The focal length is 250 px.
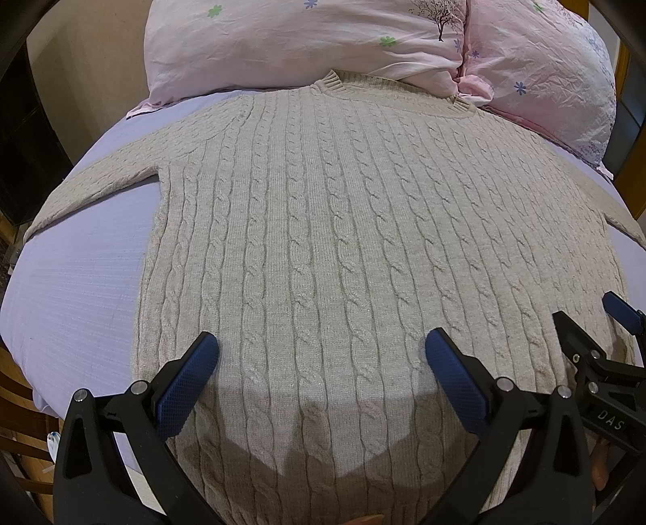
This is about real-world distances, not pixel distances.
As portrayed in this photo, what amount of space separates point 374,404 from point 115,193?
11.17 inches

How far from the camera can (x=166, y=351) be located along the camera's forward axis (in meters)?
0.105

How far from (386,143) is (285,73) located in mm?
207

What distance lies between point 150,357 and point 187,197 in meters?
0.116

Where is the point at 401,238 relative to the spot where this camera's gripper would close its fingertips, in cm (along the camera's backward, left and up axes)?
(-1.0, -4.7, 5.1)

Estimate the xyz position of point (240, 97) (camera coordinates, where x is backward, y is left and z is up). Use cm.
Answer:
(-26.1, 10.9, 22.1)

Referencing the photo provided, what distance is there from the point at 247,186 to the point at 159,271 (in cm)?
8.4

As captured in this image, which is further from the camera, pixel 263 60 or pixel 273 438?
pixel 263 60

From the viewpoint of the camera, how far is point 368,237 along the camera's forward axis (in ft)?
0.462

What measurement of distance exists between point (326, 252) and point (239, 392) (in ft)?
0.277

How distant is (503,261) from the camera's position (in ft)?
0.428

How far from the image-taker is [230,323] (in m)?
0.115

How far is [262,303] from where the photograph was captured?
121 mm

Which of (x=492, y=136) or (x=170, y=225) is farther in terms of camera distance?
(x=492, y=136)

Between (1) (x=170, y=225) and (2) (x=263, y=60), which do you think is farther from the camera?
(2) (x=263, y=60)

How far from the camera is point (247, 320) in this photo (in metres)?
0.115

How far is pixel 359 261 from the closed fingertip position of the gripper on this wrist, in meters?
0.042

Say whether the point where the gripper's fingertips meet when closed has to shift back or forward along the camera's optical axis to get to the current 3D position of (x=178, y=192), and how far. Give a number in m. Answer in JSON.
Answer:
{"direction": "forward", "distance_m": 0.033}

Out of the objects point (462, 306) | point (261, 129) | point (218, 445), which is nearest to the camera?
point (218, 445)

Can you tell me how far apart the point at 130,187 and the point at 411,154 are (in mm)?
266

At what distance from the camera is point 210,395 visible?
96 mm

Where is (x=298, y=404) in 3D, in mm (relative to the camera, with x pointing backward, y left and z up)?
(-95, 10, -60)

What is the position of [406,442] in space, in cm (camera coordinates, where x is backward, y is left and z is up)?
(-8.5, -3.7, -7.8)

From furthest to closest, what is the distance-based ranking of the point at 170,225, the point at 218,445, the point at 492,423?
the point at 170,225 > the point at 218,445 > the point at 492,423

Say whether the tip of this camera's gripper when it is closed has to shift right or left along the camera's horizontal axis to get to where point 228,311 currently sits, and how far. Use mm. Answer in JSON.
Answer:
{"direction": "left", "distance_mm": 47}

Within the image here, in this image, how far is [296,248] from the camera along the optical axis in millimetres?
138

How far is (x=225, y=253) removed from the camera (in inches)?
5.35
